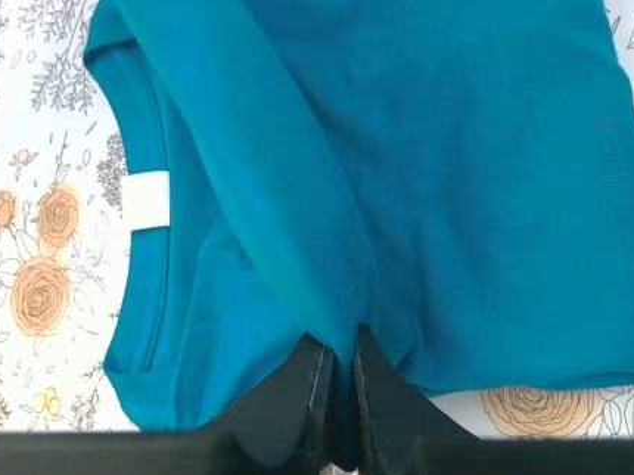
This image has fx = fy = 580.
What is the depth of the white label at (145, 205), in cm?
26.9
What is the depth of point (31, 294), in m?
0.29
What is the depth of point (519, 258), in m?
0.19
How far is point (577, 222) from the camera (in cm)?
18.6
